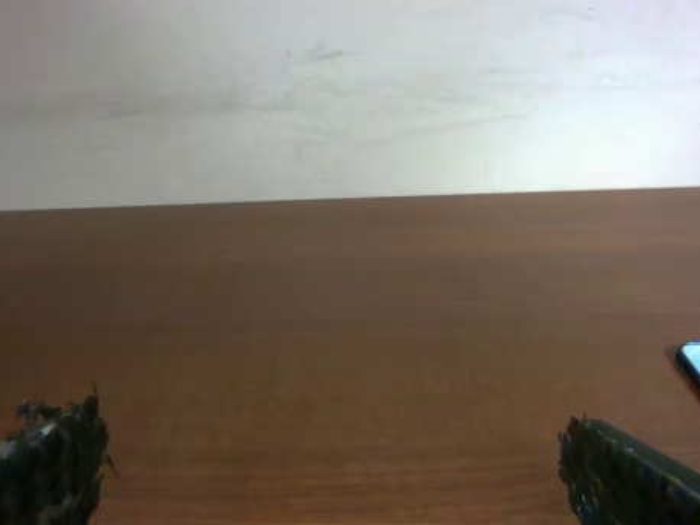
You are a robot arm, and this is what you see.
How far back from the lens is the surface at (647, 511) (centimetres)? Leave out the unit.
7.6
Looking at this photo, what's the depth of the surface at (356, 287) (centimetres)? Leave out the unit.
45.3
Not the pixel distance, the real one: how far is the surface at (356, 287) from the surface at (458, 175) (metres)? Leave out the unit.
0.235
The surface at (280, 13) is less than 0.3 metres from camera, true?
No.
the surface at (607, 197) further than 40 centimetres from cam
Yes.
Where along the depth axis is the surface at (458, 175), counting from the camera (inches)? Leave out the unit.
23.9
